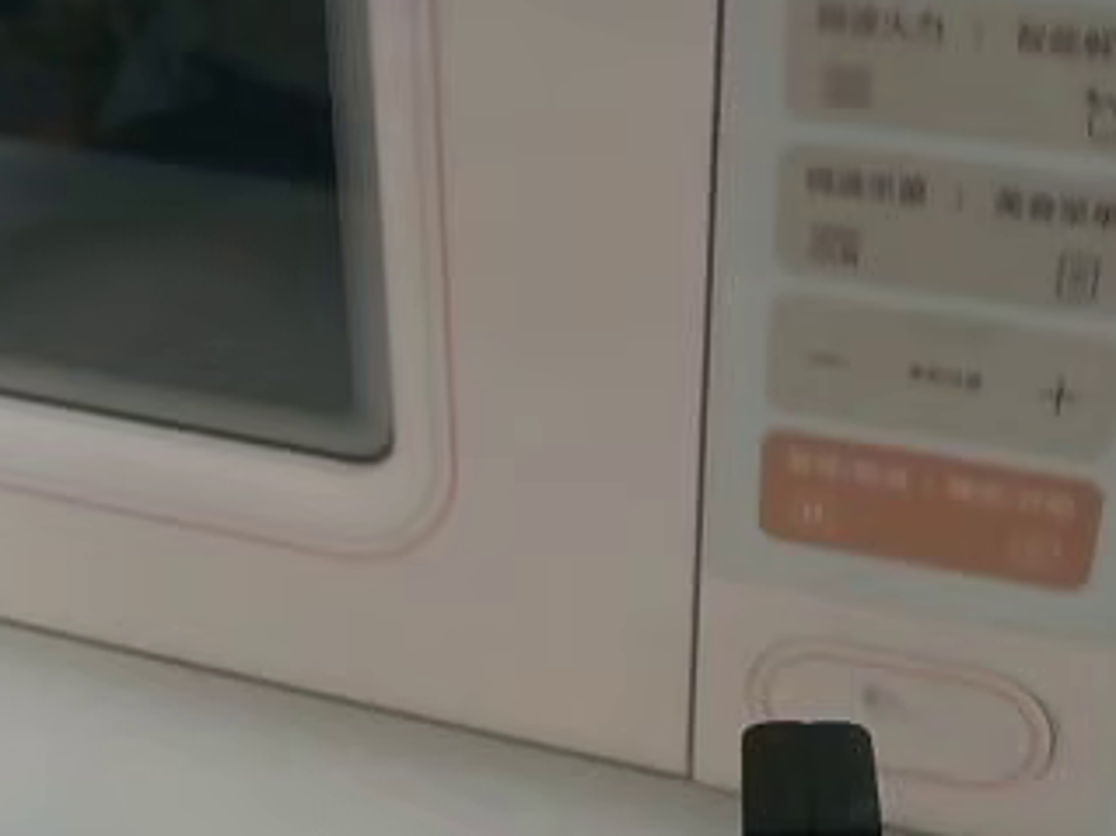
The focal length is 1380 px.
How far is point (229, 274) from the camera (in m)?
0.264
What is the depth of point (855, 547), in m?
0.245
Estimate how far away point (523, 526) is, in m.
0.264
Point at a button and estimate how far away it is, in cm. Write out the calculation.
Pixel: (967, 729)
Opposite edges: (748, 685), (1051, 743)
Size in the image = √((1051 − 748)² + (743 − 685)²) = 309 px
Physical size ≈ 5.7 cm
Distance from the camera = focal length × physical size / size in the image = 1380 × 5.7 / 309 = 25.5 cm
